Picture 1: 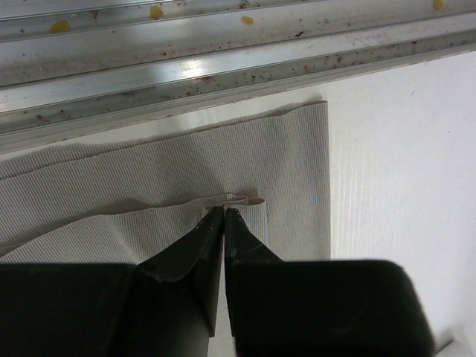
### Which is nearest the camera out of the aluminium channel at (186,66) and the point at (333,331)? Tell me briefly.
The point at (333,331) is closer to the camera.

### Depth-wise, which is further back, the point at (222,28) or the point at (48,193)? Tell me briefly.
Probably the point at (222,28).

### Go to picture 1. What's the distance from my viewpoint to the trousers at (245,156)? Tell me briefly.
154 millimeters from the camera.

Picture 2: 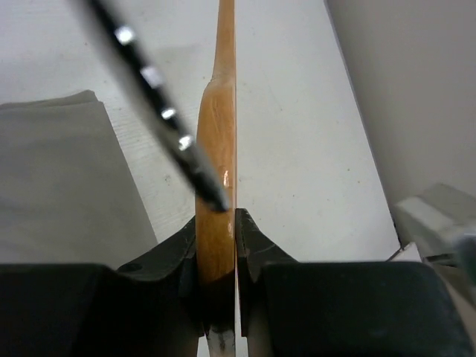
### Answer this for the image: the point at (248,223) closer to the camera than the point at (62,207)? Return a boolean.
True

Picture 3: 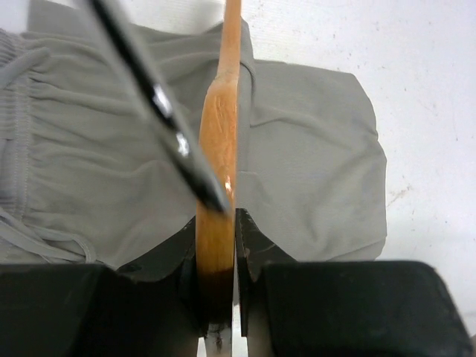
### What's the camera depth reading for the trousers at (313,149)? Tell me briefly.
Maybe 328 millimeters.

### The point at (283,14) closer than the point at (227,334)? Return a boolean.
False

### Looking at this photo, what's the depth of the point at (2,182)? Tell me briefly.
225 millimeters from the camera.

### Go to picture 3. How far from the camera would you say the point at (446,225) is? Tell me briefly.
422 millimeters, roughly.

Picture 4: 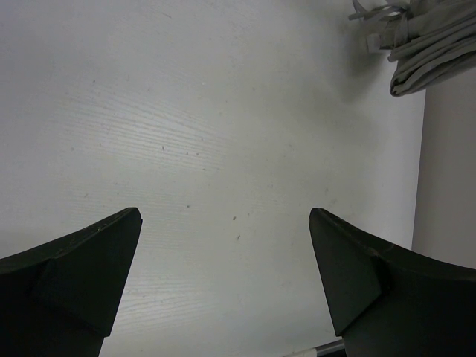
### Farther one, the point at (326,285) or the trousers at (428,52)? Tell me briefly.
The trousers at (428,52).

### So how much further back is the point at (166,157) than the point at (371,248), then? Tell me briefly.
233 millimeters behind.

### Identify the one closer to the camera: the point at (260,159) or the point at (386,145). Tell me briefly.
The nearer one is the point at (260,159).

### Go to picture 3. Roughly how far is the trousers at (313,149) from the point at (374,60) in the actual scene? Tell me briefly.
approx 164 millimeters

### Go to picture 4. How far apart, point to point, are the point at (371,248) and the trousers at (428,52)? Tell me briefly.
roughly 486 millimeters

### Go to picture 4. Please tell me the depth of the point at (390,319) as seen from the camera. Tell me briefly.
Somewhere near 73 millimeters.

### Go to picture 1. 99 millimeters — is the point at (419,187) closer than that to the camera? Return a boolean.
False

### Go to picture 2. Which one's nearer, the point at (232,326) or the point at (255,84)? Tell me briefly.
The point at (232,326).

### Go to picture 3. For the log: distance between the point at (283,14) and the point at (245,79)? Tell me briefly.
~101 millimeters

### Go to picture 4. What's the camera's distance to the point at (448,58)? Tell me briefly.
Roughly 422 millimeters from the viewpoint.

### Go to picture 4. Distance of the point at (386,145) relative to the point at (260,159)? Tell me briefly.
361 millimeters

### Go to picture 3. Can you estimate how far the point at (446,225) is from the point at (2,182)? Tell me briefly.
Somewhere around 529 millimeters.

